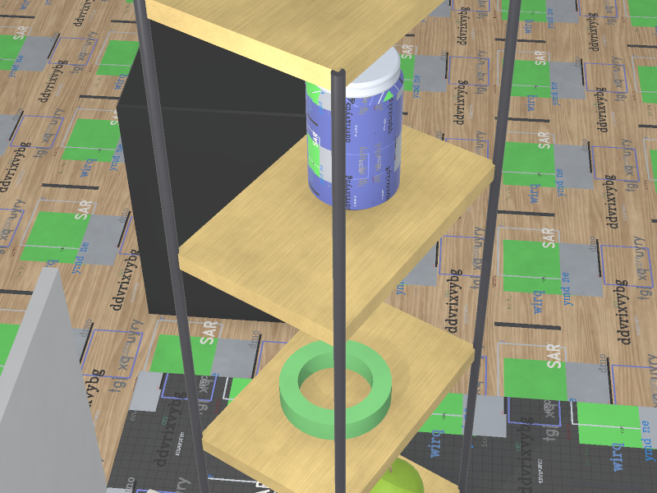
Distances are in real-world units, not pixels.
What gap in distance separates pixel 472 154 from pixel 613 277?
6.328 feet

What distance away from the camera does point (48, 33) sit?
12.390 feet

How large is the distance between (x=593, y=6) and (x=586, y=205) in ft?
3.18

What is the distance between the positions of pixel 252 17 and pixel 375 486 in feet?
2.30

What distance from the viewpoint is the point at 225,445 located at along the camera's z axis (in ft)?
3.94

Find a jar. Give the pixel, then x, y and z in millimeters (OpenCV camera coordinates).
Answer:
[363, 135], at (29, -92, 1010)

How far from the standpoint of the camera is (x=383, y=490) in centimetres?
138.1

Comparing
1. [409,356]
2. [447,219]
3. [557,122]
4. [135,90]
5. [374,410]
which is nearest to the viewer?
[447,219]

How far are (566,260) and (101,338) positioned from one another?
1.14 m

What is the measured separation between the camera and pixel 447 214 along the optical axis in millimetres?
1069

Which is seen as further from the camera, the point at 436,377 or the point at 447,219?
the point at 436,377

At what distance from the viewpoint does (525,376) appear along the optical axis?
2.74 meters

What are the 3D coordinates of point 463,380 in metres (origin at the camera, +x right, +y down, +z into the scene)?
(0.303, 0.299, 2.734)

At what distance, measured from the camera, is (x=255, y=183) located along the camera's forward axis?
1102 millimetres

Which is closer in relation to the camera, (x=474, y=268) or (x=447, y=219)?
(x=447, y=219)

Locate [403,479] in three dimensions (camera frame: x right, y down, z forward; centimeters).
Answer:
(8.5, 26.5, 138.8)

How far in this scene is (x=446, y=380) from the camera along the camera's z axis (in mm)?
1258

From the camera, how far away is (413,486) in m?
1.39
